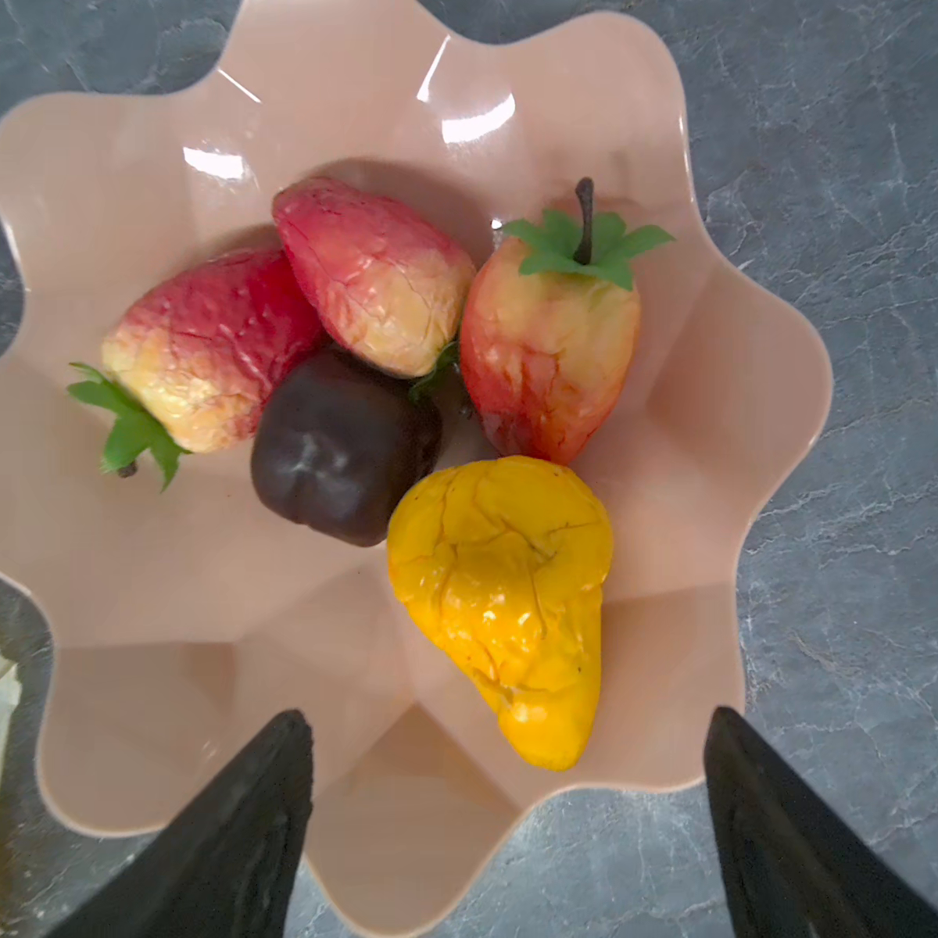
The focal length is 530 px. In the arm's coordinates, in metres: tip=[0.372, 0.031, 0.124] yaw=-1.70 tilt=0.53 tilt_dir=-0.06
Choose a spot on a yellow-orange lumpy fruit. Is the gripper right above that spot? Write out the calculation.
Yellow-orange lumpy fruit: pixel (499, 592)
Going straight down, the gripper lands at: (517, 671)
Error right in the picture ≈ -0.005 m
Error up in the picture ≈ 0.020 m
Picture right, in the arm's axes = (cos(yaw), sin(yaw)) = (cos(-1.70), sin(-1.70)) = (-0.129, -0.992)
Picture up, in the arm's axes = (-sin(yaw), cos(yaw)) = (0.992, -0.129)
Move = error right * picture right + error up * picture up = -0.005 * (-0.129, -0.992) + 0.020 * (0.992, -0.129) = (0.020, 0.002) m
Target = tip + move = (0.372, 0.031) + (0.020, 0.002) = (0.392, 0.033) m
Length of the move = sqrt(0.020^2 + 0.002^2) = 0.02010 m
Lined up (within 0.02 m)? 0.02010 >= 0.02, so no
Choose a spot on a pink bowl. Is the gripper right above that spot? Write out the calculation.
Pink bowl: pixel (135, 609)
Going straight down, the gripper lands at: (517, 671)
Error right in the picture ≈ -0.131 m
Error up in the picture ≈ 0.005 m
Picture right, in the arm's axes = (cos(yaw), sin(yaw)) = (cos(-1.70), sin(-1.70)) = (-0.129, -0.992)
Picture up, in the arm's axes = (-sin(yaw), cos(yaw)) = (0.992, -0.129)
Move = error right * picture right + error up * picture up = -0.131 * (-0.129, -0.992) + 0.005 * (0.992, -0.129) = (0.022, 0.129) m
Target = tip + move = (0.372, 0.031) + (0.022, 0.129) = (0.394, 0.160) m
Length of the move = sqrt(0.022^2 + 0.129^2) = 0.131 m
Lined up (within 0.02 m)? 0.131 >= 0.02, so no
